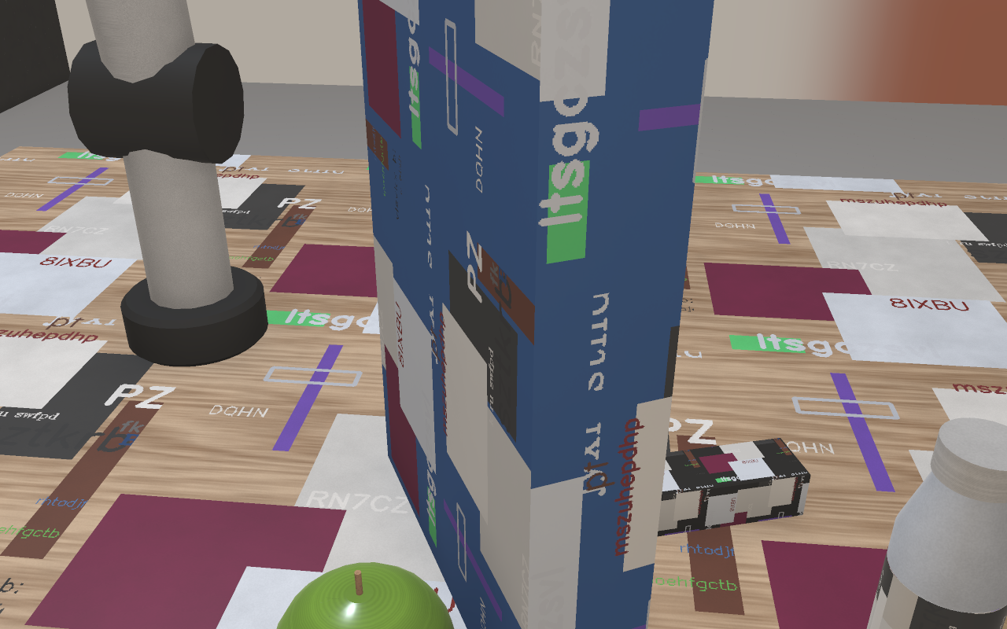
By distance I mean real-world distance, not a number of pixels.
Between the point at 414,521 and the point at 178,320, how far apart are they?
22.6 cm

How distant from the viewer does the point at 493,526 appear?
344 millimetres

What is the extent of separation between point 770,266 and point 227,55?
44.5 centimetres

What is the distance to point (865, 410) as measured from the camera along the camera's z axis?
1.870 ft

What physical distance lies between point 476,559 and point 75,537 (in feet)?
0.73

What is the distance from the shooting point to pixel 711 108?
4437mm

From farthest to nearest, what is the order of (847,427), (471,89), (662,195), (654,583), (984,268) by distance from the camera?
1. (984,268)
2. (847,427)
3. (654,583)
4. (471,89)
5. (662,195)

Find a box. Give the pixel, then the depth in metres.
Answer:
(731, 486), 0.462 metres

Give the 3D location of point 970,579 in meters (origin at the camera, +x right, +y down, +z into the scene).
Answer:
(0.156, 0.088, 0.309)

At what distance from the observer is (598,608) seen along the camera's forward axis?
0.33m

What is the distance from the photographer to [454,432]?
0.38 meters

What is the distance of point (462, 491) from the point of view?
1.247 feet

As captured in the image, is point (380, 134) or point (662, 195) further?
point (380, 134)

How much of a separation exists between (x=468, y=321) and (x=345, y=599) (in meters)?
0.11

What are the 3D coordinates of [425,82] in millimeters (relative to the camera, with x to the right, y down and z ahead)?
(-28, -83, 332)

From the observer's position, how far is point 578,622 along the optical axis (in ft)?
1.09

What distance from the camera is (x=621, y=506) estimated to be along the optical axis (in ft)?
1.03

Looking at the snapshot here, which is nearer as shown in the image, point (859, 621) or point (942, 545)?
point (942, 545)
